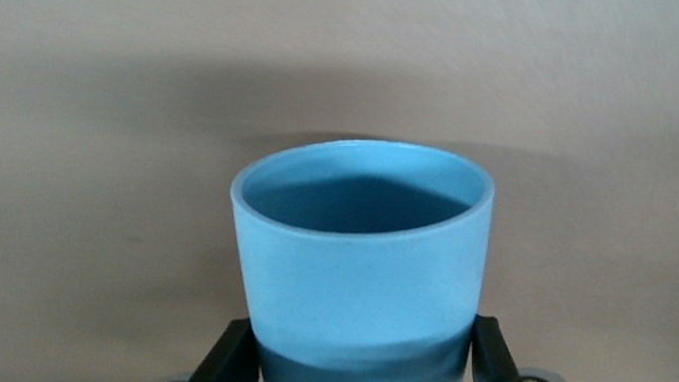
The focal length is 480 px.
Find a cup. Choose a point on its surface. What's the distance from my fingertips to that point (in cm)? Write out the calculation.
Where the fingertips would meet: at (364, 336), depth ≈ 16.4 cm
Cup: at (356, 342), depth ≈ 12.3 cm
Forward = object depth - fingertip depth = 12.3 - 16.4 = -4.1 cm
Right of the fingertips ≈ 0.1 cm
Down from the fingertips ≈ -1.3 cm
Distance = √(forward² + right² + down²) = √((-4.1)² + 0.1² + (-1.3)²) = 4.3 cm
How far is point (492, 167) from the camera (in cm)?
21.7
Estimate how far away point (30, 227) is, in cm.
22.6
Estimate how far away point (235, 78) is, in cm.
20.8
